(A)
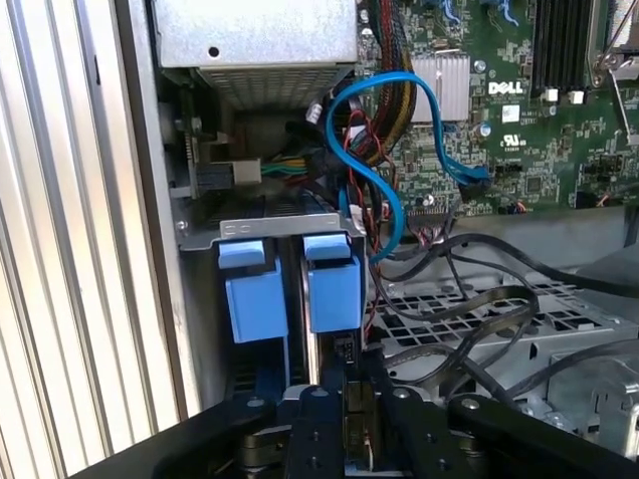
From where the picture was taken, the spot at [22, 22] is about twenty-five centimetres away.
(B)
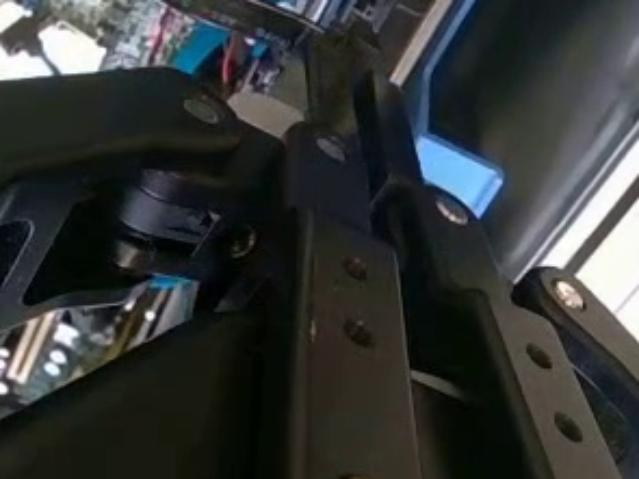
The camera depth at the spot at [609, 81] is twenty centimetres.
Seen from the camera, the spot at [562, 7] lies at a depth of twenty-six centimetres.
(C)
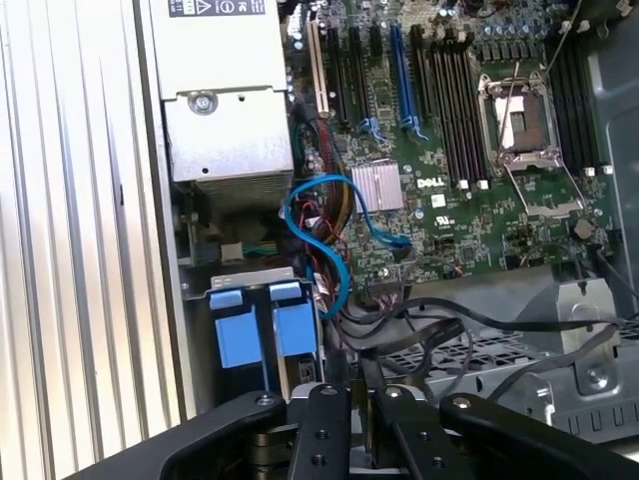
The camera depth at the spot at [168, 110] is twenty centimetres.
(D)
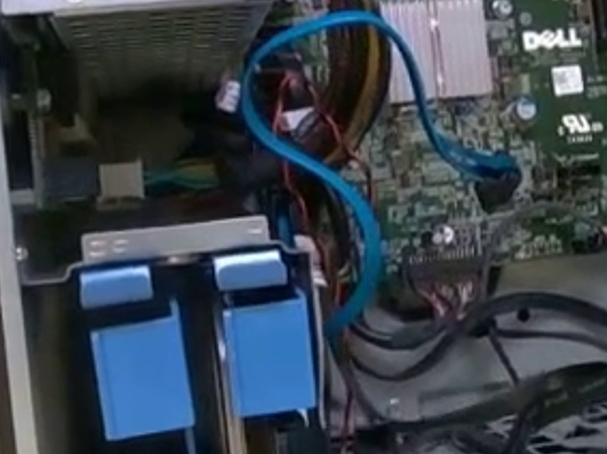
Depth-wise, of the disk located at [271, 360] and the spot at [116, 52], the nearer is the disk located at [271, 360].
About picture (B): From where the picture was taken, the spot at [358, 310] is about nine centimetres away.
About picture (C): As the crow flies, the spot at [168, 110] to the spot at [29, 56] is twenty-four centimetres.
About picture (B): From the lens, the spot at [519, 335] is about ten centimetres away.
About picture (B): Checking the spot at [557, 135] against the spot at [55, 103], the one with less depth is the spot at [55, 103].
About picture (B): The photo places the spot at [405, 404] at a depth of eight centimetres.
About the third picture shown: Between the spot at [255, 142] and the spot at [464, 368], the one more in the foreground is the spot at [255, 142].
